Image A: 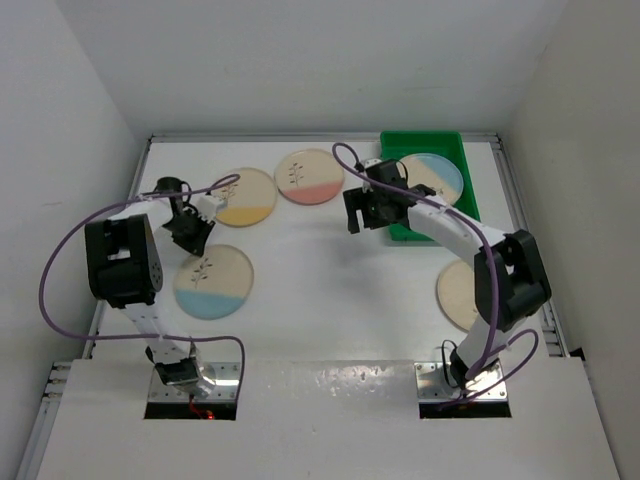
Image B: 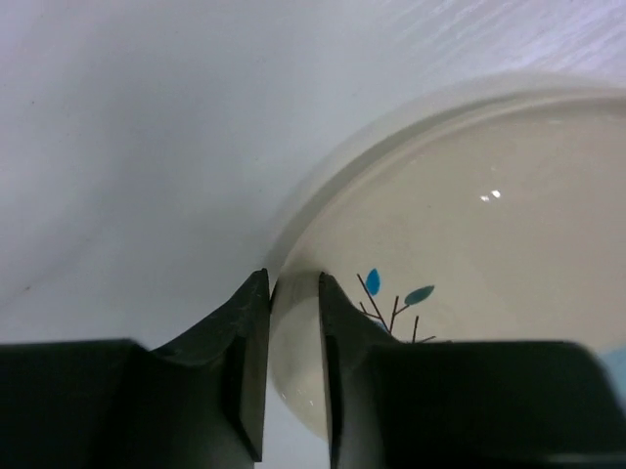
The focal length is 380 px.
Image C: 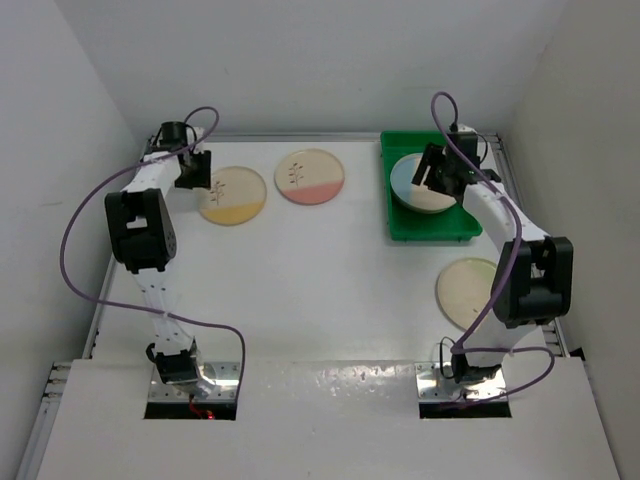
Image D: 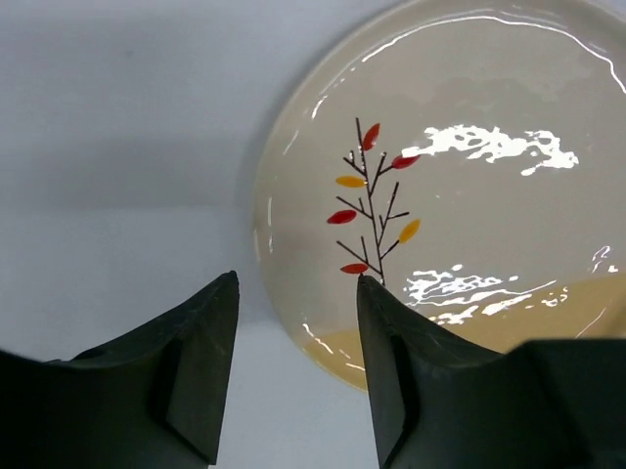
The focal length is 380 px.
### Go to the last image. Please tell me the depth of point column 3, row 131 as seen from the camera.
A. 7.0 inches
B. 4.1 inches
A

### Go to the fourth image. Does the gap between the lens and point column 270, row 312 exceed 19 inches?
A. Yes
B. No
B

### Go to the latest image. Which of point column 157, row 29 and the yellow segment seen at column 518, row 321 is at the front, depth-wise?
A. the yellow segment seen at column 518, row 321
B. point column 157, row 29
B

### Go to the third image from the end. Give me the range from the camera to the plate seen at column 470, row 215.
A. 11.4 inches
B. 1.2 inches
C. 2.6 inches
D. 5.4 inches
D

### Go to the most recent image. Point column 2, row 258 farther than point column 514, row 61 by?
1.1 inches

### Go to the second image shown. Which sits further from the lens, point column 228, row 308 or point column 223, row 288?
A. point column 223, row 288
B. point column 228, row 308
A

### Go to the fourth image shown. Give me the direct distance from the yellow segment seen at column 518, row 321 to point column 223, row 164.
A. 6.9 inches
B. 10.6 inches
A

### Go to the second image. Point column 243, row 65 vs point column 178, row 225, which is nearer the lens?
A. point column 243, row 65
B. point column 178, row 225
A

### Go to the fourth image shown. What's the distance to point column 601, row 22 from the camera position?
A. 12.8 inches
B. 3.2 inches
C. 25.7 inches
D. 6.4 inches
D

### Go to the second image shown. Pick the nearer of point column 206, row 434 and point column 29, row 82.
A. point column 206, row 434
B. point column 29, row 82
A

